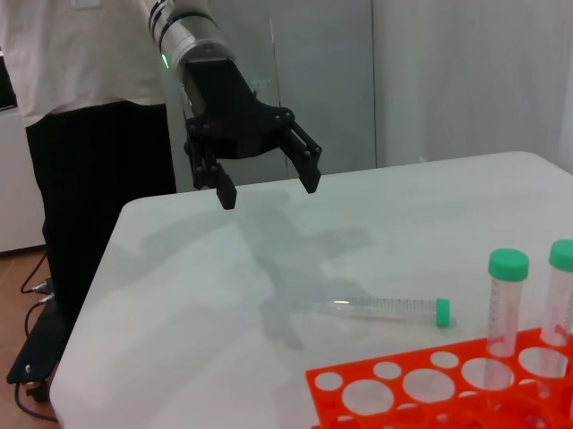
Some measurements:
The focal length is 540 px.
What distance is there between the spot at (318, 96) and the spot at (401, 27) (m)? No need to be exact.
0.4
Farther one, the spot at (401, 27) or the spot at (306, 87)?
spot at (306, 87)
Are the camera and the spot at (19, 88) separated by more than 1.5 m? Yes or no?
no
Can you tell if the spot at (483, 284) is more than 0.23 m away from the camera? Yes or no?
yes
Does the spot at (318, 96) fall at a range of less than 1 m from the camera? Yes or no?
no
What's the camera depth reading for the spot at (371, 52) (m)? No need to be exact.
1.6
